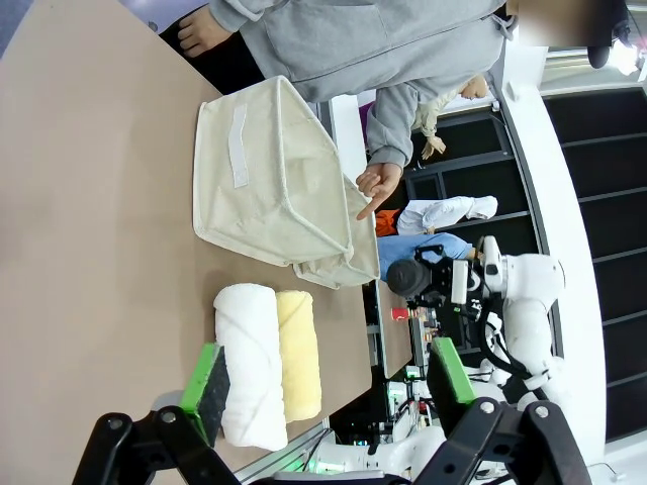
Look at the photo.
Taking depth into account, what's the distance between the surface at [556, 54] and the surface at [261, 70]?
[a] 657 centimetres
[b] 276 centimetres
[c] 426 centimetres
[c] 426 centimetres
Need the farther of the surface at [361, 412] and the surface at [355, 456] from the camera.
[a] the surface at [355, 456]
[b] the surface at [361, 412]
[b] the surface at [361, 412]
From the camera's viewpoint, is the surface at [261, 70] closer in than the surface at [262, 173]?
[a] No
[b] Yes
[a] No
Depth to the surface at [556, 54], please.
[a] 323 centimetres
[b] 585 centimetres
[a] 323 centimetres
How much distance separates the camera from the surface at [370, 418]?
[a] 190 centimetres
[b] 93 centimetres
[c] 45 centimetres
[a] 190 centimetres
